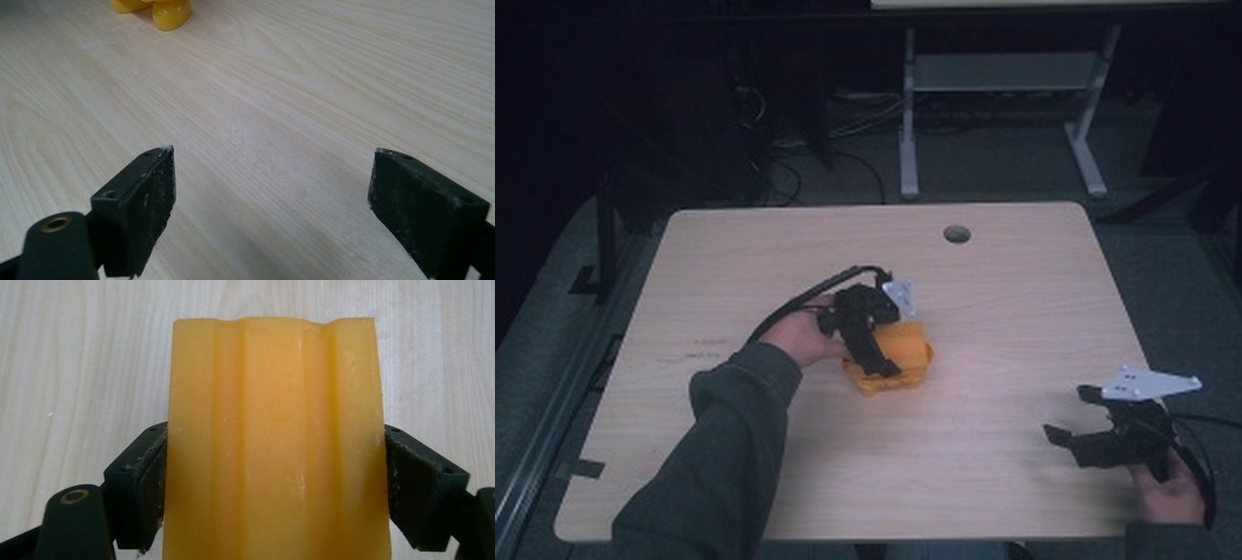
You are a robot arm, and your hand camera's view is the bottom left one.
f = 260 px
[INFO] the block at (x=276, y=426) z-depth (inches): 3.1
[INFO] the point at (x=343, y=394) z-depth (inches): 3.2
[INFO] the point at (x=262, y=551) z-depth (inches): 2.9
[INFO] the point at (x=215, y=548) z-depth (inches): 3.0
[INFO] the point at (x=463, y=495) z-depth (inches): 2.5
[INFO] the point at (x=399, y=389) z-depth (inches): 6.8
